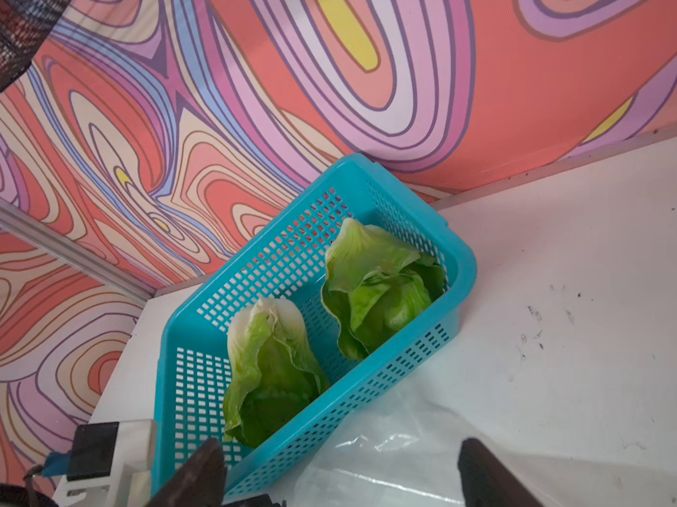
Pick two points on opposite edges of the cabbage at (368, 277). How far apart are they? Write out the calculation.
Physical span ≈ 9.0 cm
Endpoints: (328, 311), (409, 244)
Span in pixels = √((409 - 328)² + (311 - 244)²) = 105 px
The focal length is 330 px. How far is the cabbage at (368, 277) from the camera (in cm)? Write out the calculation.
Distance from the camera = focal length · physical span / span in pixels = 330 · 9.0 / 105 = 28.3 cm
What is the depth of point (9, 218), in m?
0.64
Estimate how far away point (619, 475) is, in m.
0.22
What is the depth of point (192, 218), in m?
0.60
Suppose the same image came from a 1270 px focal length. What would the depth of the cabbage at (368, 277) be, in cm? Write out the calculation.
Distance from the camera = focal length · physical span / span in pixels = 1270 · 9.0 / 105 = 108.9 cm
